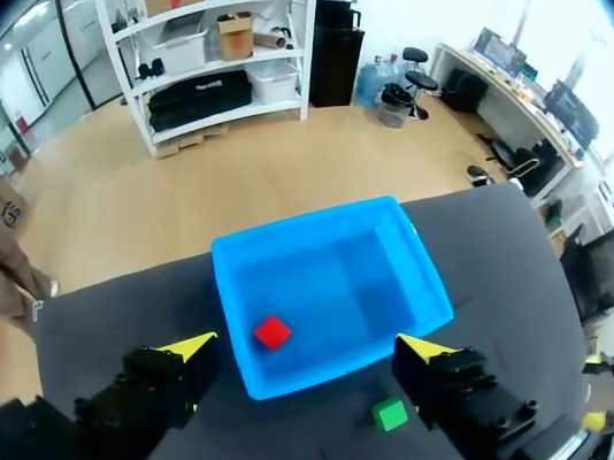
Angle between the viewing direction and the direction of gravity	31 deg
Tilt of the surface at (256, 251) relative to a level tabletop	85 deg
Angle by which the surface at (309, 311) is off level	2 deg
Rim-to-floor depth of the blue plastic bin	0.07 meters
